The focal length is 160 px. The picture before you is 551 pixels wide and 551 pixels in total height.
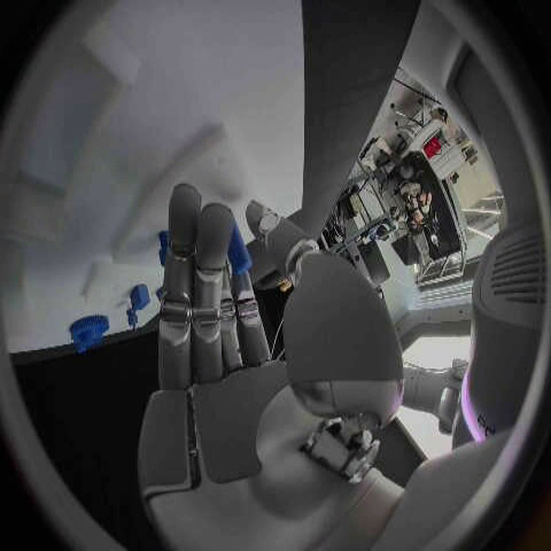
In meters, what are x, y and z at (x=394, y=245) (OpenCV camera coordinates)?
(2.392, -0.463, 2.415)

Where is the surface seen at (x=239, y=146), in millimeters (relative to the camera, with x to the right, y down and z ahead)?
(-20, -64, 82)

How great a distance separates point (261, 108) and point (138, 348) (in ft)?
3.01

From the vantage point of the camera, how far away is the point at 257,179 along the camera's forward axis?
0.12 m

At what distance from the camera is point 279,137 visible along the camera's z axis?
0.09 meters

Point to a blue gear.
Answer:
[87, 331]

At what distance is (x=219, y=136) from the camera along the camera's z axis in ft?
0.23

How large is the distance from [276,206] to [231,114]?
0.389 feet

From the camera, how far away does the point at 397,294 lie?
2715mm

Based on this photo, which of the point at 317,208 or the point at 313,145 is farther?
the point at 317,208

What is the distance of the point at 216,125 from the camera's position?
63 mm

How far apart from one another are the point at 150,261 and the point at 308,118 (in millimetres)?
167

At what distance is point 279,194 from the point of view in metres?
0.16

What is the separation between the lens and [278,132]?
88 mm

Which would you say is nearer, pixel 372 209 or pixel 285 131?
pixel 285 131

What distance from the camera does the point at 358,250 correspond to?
1126 mm

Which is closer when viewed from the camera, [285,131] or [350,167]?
[285,131]

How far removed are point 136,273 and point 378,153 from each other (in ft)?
8.08
